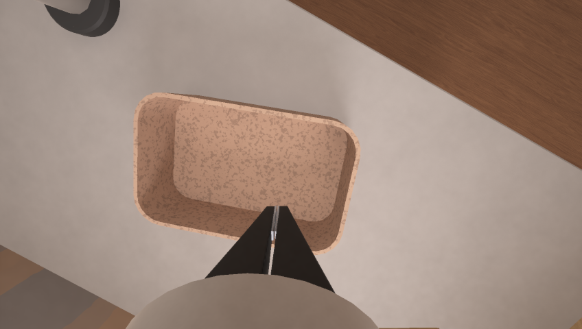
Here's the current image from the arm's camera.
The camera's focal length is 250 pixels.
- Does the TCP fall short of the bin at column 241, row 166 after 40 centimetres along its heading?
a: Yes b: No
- b
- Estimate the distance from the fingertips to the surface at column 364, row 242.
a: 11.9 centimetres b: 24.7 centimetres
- b
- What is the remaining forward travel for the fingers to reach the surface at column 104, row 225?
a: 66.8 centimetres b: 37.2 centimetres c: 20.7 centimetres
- c
